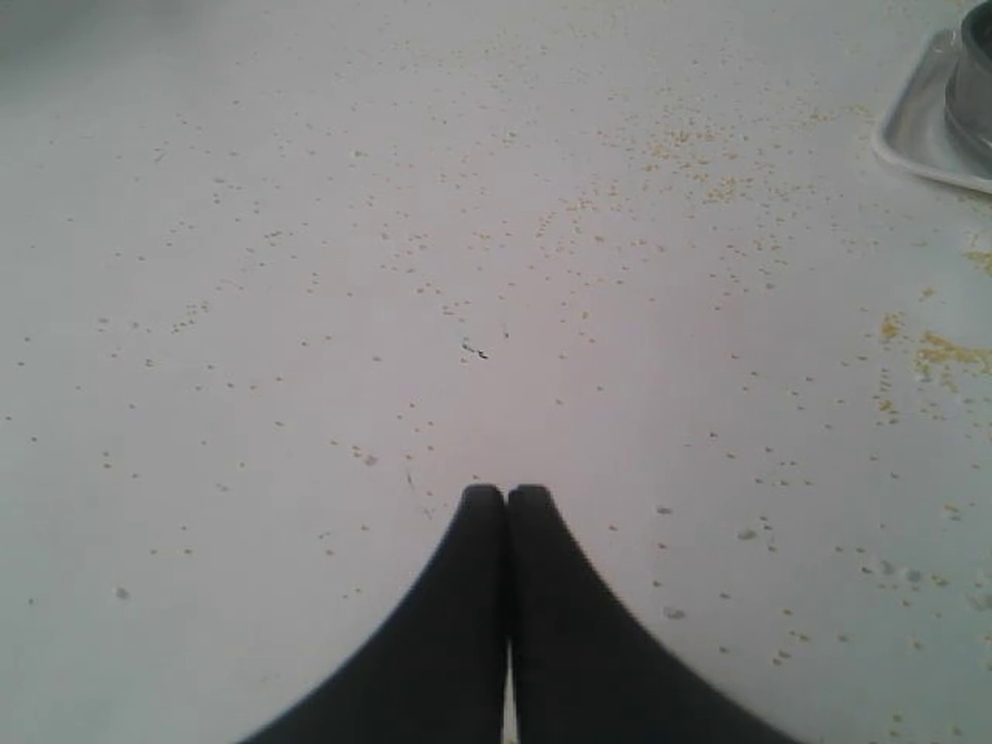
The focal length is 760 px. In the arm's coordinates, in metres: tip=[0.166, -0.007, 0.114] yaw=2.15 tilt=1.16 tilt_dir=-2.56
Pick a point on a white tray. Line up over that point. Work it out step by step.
White tray: pixel (910, 140)
Where the gripper would land: below the image
Error right in the image ≈ 0.230 m
Error up in the image ≈ 0.322 m
Image right, in the arm's axes = (cos(yaw), sin(yaw)) = (cos(2.15), sin(2.15)) = (-0.547, 0.837)
Image up, in the arm's axes = (-sin(yaw), cos(yaw)) = (-0.837, -0.547)
Move = error right × image right + error up × image up = 0.230 × (-0.547, 0.837) + 0.322 × (-0.837, -0.547) = (-0.395, 0.016) m
Target = tip + move = (0.166, -0.007) + (-0.395, 0.016) = (-0.229, 0.009) m
Length of the move = √((-0.395)² + 0.016²) = 0.395 m
Lined up already (within 0.02 m)? 0.395 ≥ 0.02, so no
